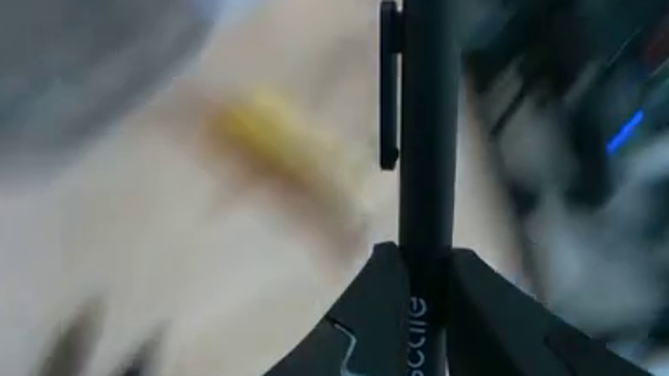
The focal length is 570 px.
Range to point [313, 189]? about 36.3 centimeters
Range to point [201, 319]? about 27.1 centimeters
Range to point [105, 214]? about 24.2 centimeters
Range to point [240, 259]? about 29.9 centimeters
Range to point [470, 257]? about 9.8 centimeters
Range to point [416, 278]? about 9.4 centimeters
